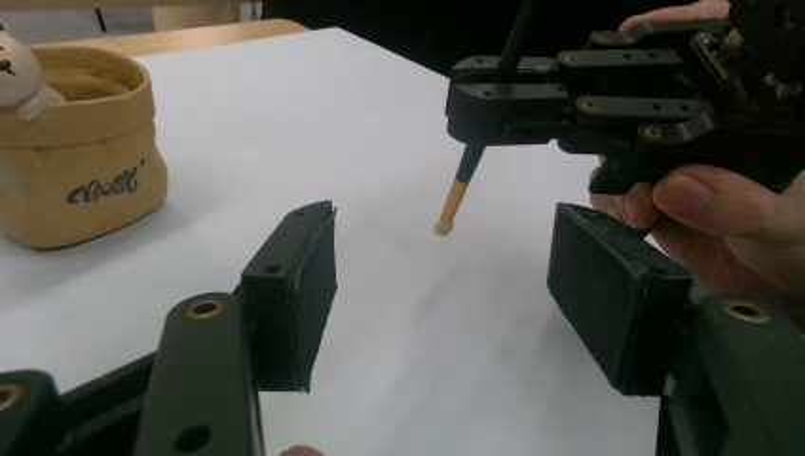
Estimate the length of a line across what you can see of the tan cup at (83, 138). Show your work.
True span ≈ 10.2 cm
Edges: (83, 48), (83, 240)
Span in the image = 240 - 48 = 192 px
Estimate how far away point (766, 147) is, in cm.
13.8
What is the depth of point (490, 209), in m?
0.334
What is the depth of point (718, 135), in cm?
13.5
